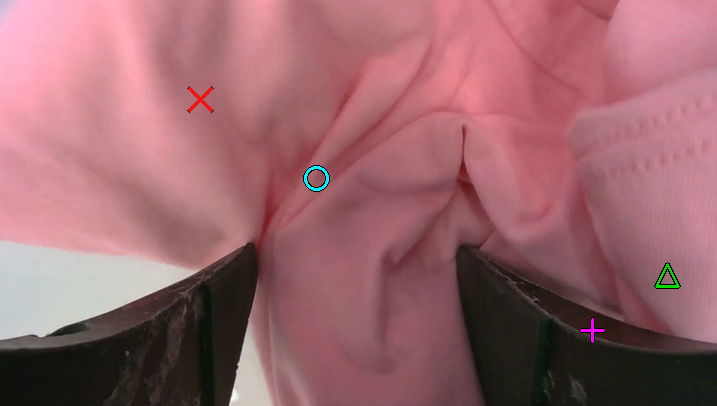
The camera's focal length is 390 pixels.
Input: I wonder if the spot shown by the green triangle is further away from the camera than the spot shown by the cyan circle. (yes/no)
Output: no
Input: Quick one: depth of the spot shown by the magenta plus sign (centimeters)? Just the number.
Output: 7.3
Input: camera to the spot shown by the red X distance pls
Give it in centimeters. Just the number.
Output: 13.0
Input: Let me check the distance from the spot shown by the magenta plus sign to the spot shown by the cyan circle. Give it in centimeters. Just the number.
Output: 9.7
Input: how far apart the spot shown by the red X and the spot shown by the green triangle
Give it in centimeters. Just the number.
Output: 14.3
